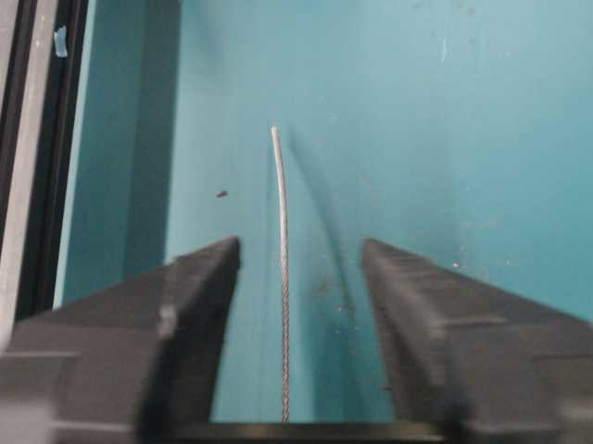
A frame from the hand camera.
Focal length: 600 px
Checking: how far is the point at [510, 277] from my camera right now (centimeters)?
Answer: 19.3 centimeters from the camera.
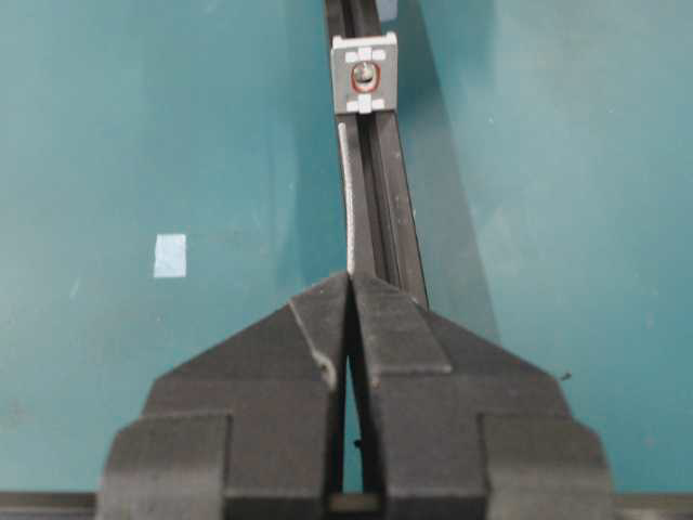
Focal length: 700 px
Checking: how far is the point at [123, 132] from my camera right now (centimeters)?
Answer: 27.4 centimeters from the camera.
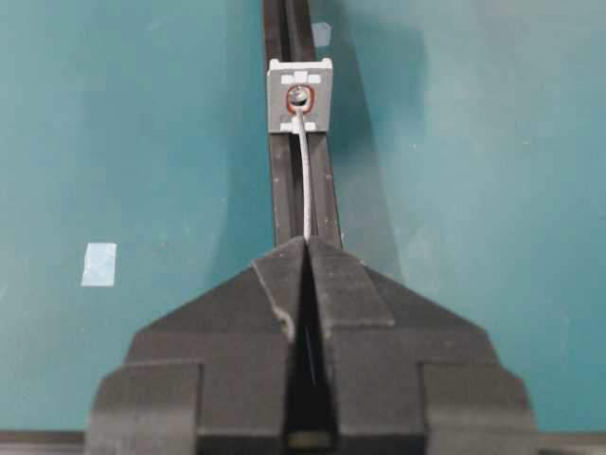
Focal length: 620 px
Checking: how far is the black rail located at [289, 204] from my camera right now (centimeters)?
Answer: 18.9 centimeters from the camera.
